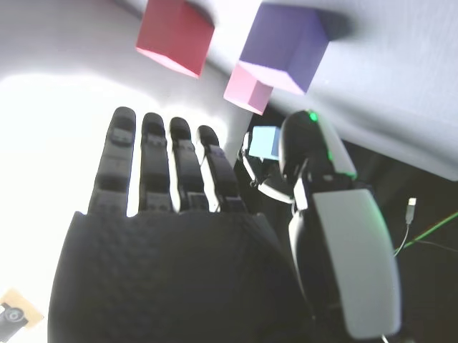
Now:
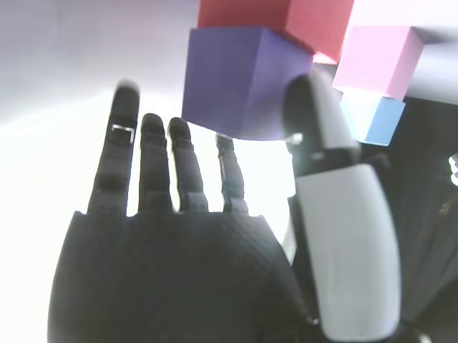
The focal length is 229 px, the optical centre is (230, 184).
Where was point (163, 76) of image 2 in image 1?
[115, 69]
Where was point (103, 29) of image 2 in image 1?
[83, 35]
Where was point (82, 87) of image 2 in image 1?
[64, 64]
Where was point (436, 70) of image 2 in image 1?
[292, 101]
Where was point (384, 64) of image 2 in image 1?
[247, 89]
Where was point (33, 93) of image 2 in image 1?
[34, 60]
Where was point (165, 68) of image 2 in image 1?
[117, 65]
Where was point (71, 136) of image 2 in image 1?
[49, 90]
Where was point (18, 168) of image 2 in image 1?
[11, 102]
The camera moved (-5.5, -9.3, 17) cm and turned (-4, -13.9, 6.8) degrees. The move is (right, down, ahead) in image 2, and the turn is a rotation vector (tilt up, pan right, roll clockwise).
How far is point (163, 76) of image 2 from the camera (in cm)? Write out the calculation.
Match in image 1: (115, 69)
Lens distortion: small
Without the rotation = (115, 69) rotated by (4, 13.9, -6.8) degrees = (163, 71)
Shift in y = 71 - 76 = -5 px, too small to triangulate
Depth by eye ≈ 23.7 cm
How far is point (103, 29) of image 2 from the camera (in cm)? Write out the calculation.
Match in image 1: (83, 35)
Lens distortion: too large to triangulate
Depth by eye ≈ 18.9 cm
